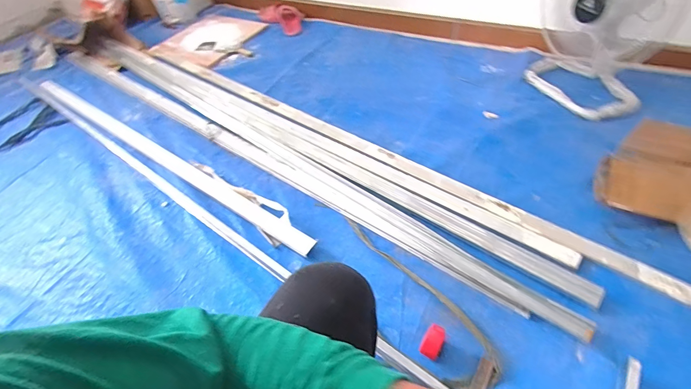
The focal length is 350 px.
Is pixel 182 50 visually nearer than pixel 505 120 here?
No

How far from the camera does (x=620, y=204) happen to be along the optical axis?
3.057 ft

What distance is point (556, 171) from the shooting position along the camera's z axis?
108.8cm

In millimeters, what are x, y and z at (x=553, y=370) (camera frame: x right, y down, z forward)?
(431, 366, 735)

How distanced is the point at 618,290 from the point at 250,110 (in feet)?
4.16

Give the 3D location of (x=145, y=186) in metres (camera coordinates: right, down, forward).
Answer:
(-0.667, -0.026, 1.185)

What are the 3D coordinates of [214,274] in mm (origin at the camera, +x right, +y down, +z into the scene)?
(-345, 211, 936)

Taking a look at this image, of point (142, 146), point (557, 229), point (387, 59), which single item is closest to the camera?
point (557, 229)

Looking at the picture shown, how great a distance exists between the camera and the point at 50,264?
1009mm

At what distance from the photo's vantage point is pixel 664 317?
790 mm

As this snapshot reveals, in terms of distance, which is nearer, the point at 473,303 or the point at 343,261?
the point at 473,303

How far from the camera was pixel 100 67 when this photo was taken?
1.69m

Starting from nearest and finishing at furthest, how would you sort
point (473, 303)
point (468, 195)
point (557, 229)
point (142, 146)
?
point (473, 303) → point (557, 229) → point (468, 195) → point (142, 146)

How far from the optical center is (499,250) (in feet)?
3.08

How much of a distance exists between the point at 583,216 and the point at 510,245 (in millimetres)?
227

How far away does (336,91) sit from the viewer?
1.47 metres

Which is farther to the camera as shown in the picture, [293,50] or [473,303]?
[293,50]

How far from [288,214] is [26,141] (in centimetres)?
113.0

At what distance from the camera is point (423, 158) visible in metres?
1.16

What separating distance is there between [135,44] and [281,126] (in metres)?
0.99

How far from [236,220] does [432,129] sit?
0.74 metres

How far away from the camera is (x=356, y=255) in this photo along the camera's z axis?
0.96 metres

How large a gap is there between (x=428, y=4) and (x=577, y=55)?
0.89 m
